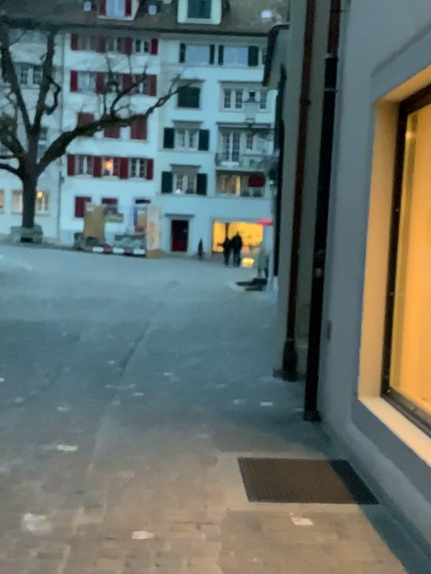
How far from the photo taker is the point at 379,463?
453 centimetres

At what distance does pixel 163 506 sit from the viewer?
14.2 ft

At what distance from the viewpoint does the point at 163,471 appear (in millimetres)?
4903

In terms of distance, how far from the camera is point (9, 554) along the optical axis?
3.59 metres

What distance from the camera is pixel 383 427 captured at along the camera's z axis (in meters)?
4.55

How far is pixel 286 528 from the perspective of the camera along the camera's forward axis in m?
4.05
